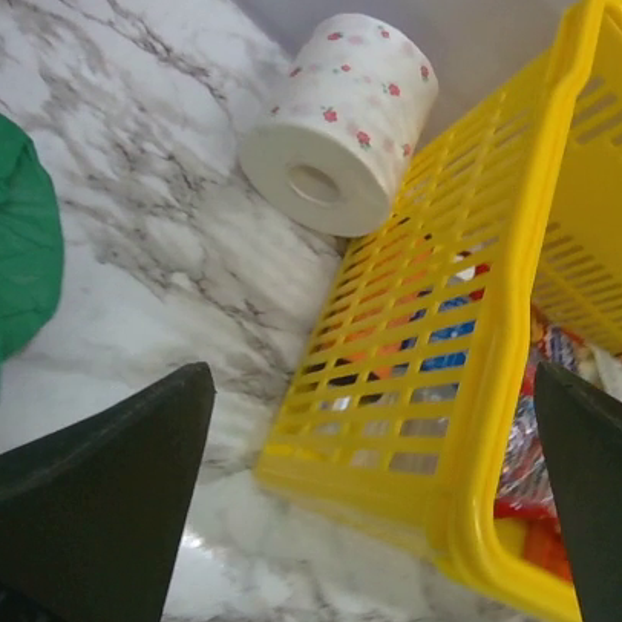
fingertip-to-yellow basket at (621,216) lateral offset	Right 18.3 centimetres.
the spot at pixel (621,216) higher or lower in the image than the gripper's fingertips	Higher.
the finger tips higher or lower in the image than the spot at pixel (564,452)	Higher.
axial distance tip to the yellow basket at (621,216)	26.0 centimetres.
